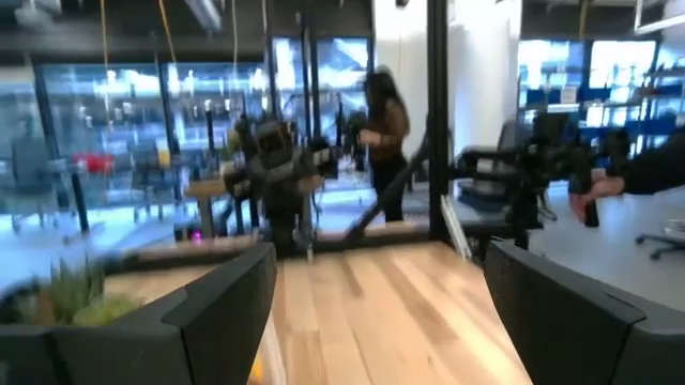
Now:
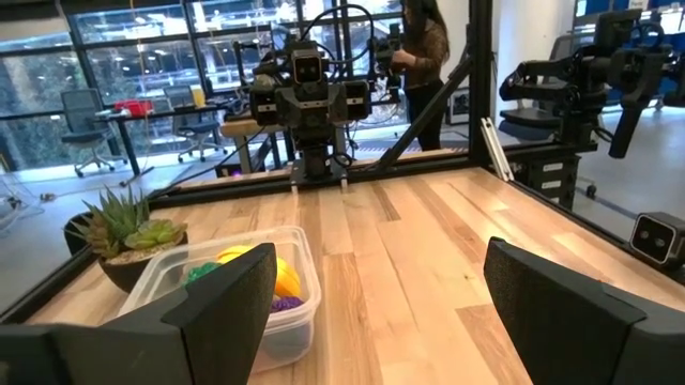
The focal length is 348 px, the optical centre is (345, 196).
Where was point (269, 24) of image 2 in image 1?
[241, 89]
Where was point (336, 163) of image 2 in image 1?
[302, 232]
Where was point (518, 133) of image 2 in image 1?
[475, 203]
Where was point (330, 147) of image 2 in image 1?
[296, 215]
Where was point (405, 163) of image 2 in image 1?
[369, 235]
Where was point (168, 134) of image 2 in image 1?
[125, 187]
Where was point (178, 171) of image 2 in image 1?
[131, 228]
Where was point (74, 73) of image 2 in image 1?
[30, 120]
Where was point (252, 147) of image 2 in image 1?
[215, 207]
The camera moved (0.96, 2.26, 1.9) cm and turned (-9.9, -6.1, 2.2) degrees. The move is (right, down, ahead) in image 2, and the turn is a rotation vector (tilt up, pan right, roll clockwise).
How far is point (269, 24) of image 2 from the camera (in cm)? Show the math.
Match in image 1: (241, 89)
Lens distortion: small
With the camera's turn undone = (241, 89) rotated by (9.9, 6.1, -2.2) degrees = (269, 26)
Shift in y = 26 - 24 = 2 px, too small to triangulate
Depth by eye ≈ 395.8 cm
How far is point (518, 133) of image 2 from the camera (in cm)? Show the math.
Match in image 1: (475, 203)
Lens distortion: small
With the camera's turn undone = (475, 203) rotated by (9.9, 6.1, -2.2) degrees = (520, 135)
Shift in x = 520 - 518 = 2 px, too small to triangulate
Depth by eye ≈ 272.1 cm
